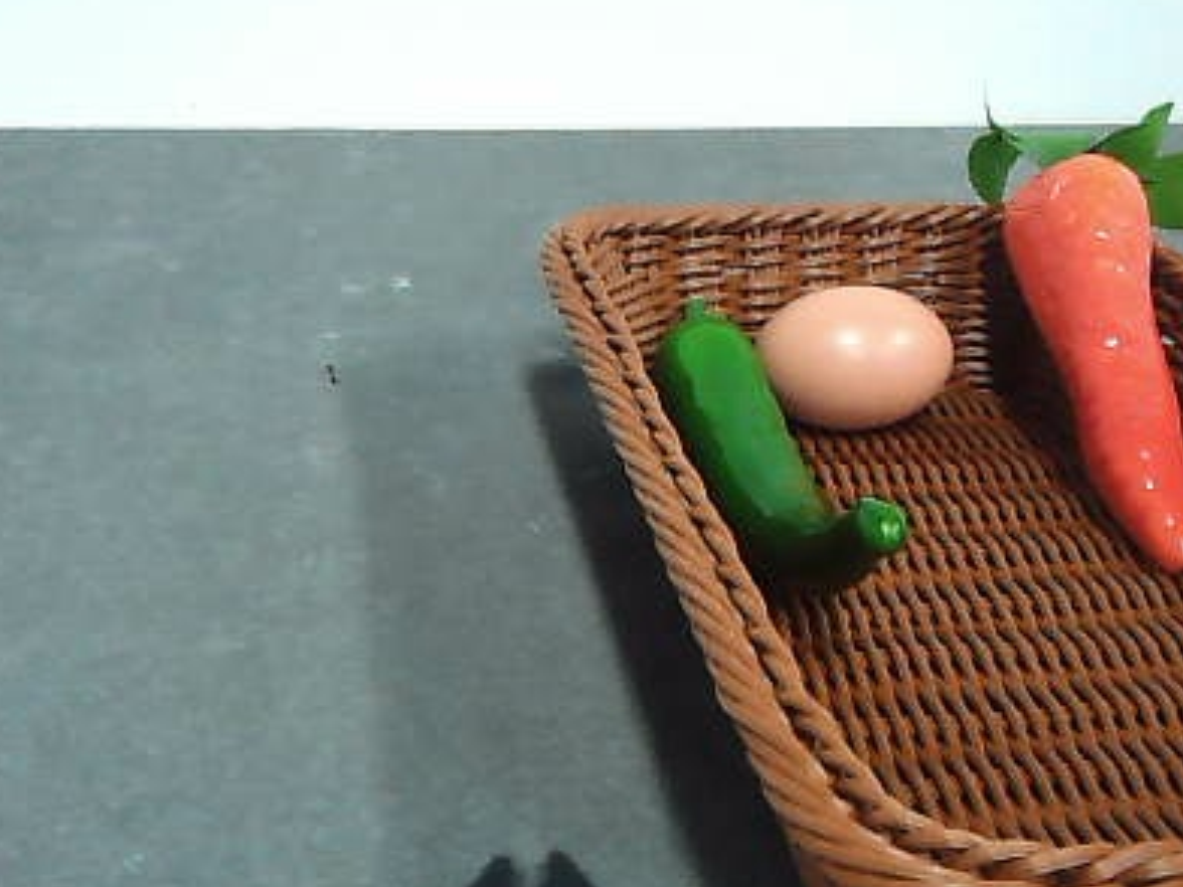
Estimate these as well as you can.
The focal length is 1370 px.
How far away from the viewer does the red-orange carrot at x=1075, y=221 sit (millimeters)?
411

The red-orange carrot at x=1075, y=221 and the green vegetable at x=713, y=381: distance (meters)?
0.123

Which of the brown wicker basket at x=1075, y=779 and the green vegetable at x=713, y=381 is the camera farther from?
green vegetable

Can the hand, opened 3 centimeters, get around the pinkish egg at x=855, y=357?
nope

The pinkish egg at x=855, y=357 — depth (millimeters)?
410

